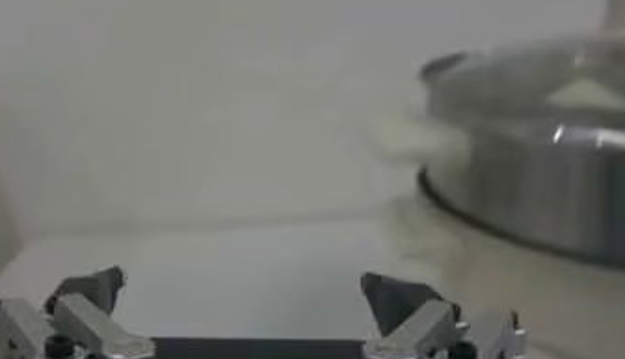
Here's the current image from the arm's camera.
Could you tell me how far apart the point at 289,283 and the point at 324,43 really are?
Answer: Approximately 28 centimeters.
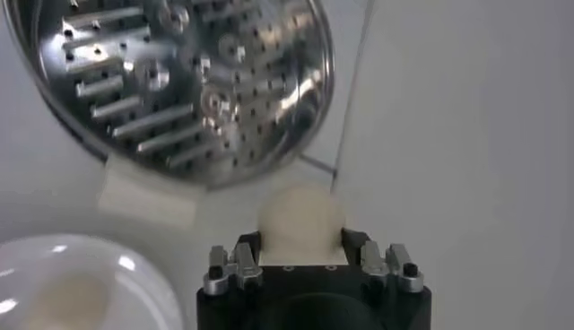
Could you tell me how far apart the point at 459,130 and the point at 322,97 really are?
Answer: Approximately 32 centimeters.
